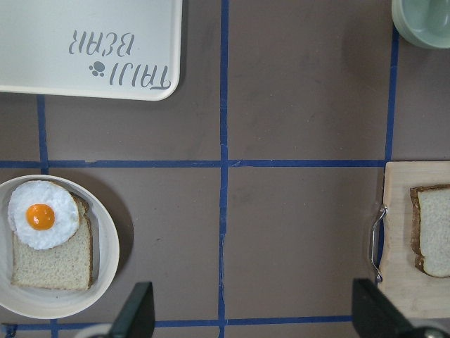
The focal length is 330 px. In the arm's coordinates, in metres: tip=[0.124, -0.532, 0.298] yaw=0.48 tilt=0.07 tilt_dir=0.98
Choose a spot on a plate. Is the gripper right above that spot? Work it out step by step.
Plate: at (30, 302)
Going straight down, the gripper lands at: (222, 194)
Gap right in the image ≈ -0.271 m
Gap up in the image ≈ -0.142 m
Image right, in the arm's axes = (cos(yaw), sin(yaw)) = (cos(0.48), sin(0.48)) = (0.887, 0.462)
Image up, in the arm's axes = (-sin(yaw), cos(yaw)) = (-0.462, 0.887)
Move = gap right × image right + gap up × image up = -0.271 × (0.887, 0.462) + (-0.142) × (-0.462, 0.887) = (-0.175, -0.251) m
New position = tip + move = (0.124, -0.532) + (-0.175, -0.251) = (-0.051, -0.783) m
Length of the move = √((-0.175)² + (-0.251)²) = 0.306 m
Lined up (within 0.02 m)? 0.306 ≥ 0.02, so no
